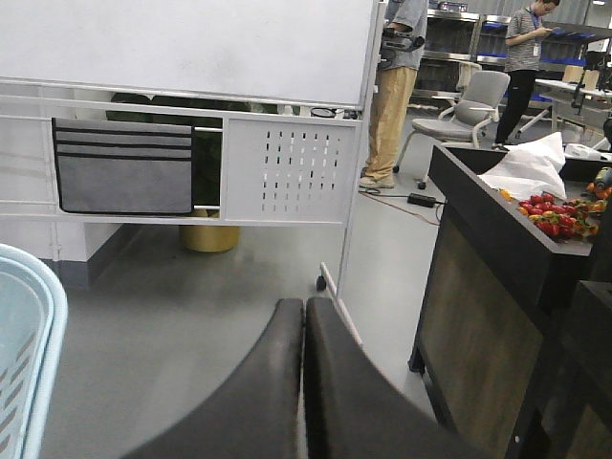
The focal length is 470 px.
The depth of the spot at pixel column 123, row 183 is 4.8 feet.
Measured from the camera, the spot at pixel column 273, row 200 is 5.2 feet away.
Judging by eye, the spot at pixel column 280, row 195 is 5.2 feet from the camera.
Looking through the camera, the spot at pixel column 180, row 203 is about 5.0 feet away.
Comparing how far the spot at pixel column 526, row 148 and the spot at pixel column 316, row 208 are from the camera, the farther is the spot at pixel column 316, row 208.
The distance from the camera to the spot at pixel column 413, row 317 comes out to 6.2 feet.
